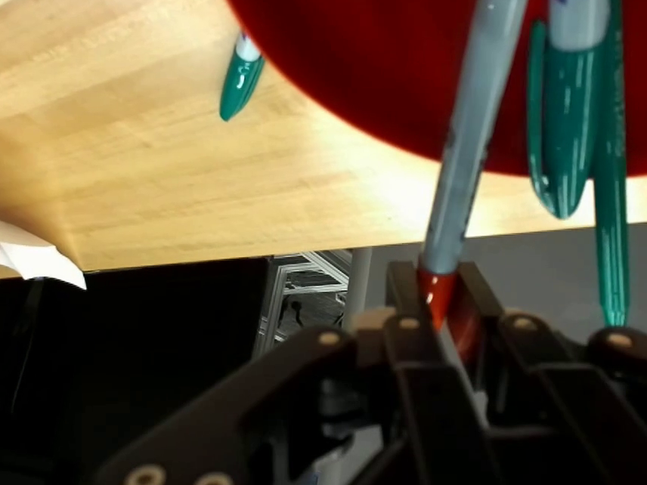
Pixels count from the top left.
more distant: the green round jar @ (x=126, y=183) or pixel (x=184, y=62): Not found.
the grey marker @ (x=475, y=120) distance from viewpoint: 0.123 metres.
